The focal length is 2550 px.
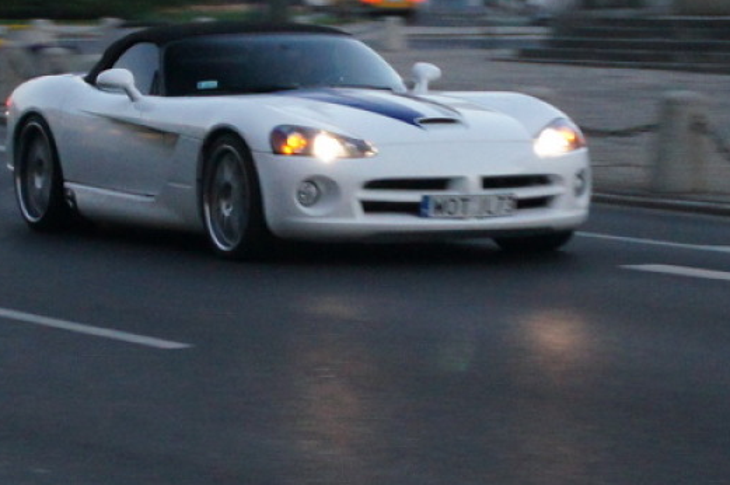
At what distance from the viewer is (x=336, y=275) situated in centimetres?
1299

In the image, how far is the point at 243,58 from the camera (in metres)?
14.6

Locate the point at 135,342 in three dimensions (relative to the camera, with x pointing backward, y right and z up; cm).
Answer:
(-1029, -93, -40)

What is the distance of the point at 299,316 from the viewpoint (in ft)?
36.8

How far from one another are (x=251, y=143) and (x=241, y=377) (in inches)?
163

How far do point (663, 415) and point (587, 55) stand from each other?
106 ft

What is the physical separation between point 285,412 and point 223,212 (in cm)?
527

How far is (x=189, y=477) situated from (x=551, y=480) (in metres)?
1.03

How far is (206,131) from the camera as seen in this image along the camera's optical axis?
1377 centimetres

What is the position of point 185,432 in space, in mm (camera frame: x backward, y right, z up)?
(-8089, -567, -599)

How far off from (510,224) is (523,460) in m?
5.85

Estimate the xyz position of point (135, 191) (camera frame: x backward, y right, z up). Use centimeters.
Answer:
(-1450, -131, 29)

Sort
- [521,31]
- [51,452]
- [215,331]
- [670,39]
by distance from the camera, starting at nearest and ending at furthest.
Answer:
[51,452] < [215,331] < [670,39] < [521,31]

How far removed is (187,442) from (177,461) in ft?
1.17

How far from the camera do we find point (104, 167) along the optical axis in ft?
48.6

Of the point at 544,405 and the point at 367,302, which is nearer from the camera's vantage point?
the point at 544,405

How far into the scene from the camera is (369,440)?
7.95m

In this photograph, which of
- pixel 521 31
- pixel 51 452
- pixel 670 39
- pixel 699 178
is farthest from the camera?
pixel 521 31

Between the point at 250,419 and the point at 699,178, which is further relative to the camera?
the point at 699,178

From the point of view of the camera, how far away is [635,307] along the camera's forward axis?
1161 centimetres

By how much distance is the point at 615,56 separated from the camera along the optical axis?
39967mm

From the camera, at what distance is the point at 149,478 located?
7.27 metres

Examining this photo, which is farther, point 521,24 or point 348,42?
point 521,24
